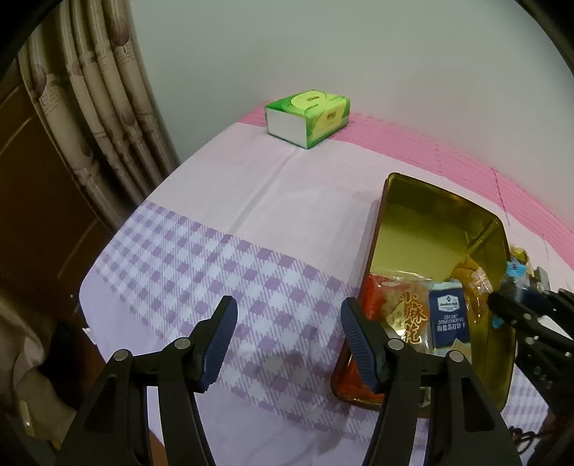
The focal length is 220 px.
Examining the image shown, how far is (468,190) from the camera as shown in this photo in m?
0.279

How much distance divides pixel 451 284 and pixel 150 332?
315 millimetres

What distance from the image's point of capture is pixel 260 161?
0.322 meters

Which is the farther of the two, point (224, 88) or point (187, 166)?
point (224, 88)

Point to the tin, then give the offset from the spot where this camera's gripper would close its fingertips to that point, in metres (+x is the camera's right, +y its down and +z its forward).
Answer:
(431, 200), offset (0.177, -0.087, 0.098)

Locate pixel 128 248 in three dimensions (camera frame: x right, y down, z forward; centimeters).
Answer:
(-21.6, 0.7, 24.4)

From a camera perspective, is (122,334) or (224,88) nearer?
(122,334)

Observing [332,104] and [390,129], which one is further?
[390,129]

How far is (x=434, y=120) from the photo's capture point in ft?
1.102

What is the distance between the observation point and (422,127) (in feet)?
1.188

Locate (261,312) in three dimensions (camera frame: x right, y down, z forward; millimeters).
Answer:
(-24, 62, 191)

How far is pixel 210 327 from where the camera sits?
8.5 centimetres

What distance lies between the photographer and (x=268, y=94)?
18.73 inches

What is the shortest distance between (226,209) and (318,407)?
23.9 centimetres

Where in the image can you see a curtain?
(89, 108)

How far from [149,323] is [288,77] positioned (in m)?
0.548

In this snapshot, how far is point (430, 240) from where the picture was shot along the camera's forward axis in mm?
227

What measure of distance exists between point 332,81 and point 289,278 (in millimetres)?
437

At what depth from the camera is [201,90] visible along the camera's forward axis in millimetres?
533
